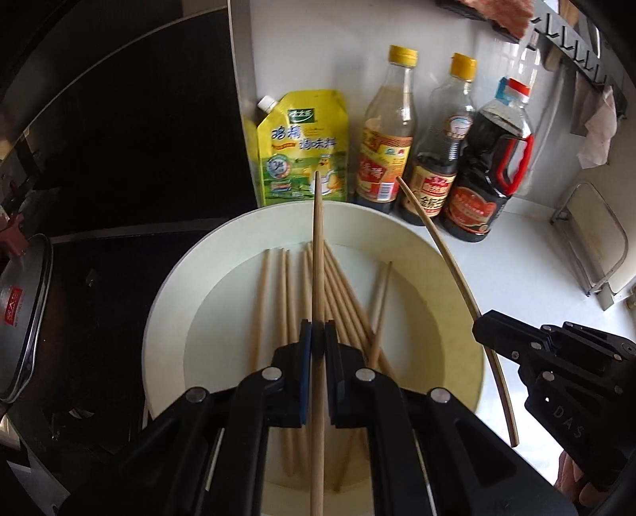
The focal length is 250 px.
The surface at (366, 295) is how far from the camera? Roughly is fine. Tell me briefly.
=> The surface at (366, 295) lies at roughly 25 centimetres from the camera.
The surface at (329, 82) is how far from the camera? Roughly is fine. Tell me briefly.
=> The surface at (329, 82) lies at roughly 25 centimetres from the camera.
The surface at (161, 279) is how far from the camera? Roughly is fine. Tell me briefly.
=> The surface at (161, 279) lies at roughly 28 centimetres from the camera.
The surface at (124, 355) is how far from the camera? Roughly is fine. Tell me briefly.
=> The surface at (124, 355) lies at roughly 21 centimetres from the camera.
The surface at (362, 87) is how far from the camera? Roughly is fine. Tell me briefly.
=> The surface at (362, 87) lies at roughly 25 centimetres from the camera.
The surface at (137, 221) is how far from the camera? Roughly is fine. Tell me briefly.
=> The surface at (137, 221) lies at roughly 33 centimetres from the camera.
